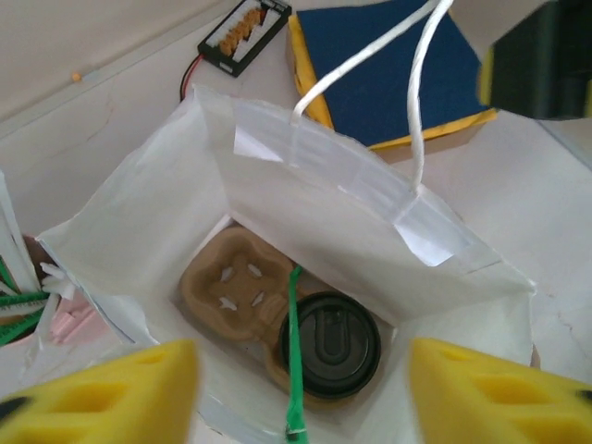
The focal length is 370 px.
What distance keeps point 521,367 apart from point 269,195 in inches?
9.39

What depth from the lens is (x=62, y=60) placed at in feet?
1.588

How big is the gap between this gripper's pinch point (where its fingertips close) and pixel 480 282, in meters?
0.144

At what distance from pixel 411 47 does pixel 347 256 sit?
31.1 cm

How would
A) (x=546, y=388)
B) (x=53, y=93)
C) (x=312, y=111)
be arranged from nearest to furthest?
(x=546, y=388) < (x=312, y=111) < (x=53, y=93)

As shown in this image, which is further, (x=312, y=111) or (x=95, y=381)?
(x=312, y=111)

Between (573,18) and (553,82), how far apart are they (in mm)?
31

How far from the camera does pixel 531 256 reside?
45.3 cm

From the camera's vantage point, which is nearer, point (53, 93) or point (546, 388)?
point (546, 388)

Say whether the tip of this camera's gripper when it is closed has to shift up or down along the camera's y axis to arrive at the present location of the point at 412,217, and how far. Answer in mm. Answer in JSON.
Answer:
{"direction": "up", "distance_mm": 37}

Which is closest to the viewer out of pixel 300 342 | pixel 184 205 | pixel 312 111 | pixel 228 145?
pixel 228 145

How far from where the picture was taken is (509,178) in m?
0.486

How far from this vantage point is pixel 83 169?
456 mm

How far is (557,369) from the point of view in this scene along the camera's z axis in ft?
1.356

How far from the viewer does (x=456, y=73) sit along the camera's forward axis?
44.7 centimetres

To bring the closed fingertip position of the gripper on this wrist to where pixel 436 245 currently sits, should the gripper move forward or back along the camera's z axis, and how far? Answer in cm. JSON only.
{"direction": "forward", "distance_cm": 11.2}

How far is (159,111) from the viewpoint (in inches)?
19.20

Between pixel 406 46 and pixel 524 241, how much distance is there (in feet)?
0.955

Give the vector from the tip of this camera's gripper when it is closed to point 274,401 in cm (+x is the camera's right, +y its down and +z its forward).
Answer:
(-1.9, 10.8, 19.3)

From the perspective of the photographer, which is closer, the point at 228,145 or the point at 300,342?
the point at 228,145

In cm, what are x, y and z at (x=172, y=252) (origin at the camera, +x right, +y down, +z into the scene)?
(-10.8, 2.7, 31.6)

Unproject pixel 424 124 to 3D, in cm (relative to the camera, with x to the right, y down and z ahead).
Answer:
(15.2, -11.6, 43.2)

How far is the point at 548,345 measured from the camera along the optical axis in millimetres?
421

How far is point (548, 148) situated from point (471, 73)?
0.169 meters

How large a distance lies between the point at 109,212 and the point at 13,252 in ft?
0.618

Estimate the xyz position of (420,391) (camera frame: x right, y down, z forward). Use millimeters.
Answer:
(29, 40, 86)

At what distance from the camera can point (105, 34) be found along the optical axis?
19.52 inches
